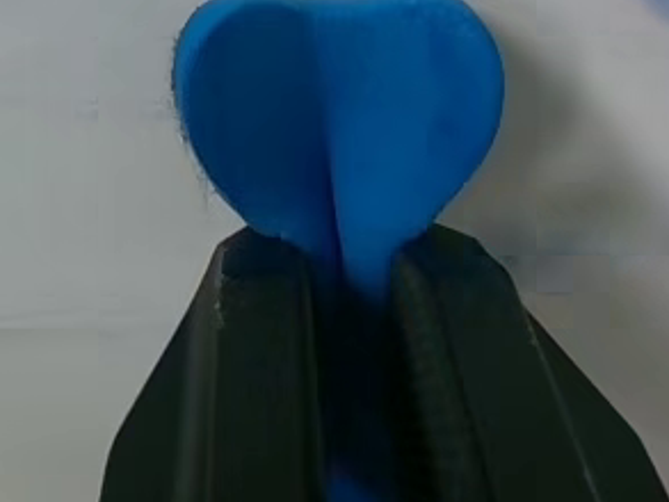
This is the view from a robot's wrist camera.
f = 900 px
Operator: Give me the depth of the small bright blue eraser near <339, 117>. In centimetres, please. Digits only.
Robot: 8.6
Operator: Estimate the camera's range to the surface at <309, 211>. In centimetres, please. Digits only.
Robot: 8.8
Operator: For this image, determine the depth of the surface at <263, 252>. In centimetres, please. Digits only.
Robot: 8.6
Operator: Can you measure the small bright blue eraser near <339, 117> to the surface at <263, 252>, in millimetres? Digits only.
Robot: 15
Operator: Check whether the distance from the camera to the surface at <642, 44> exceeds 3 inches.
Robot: Yep.
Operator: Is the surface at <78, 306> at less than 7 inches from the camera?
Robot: Yep.
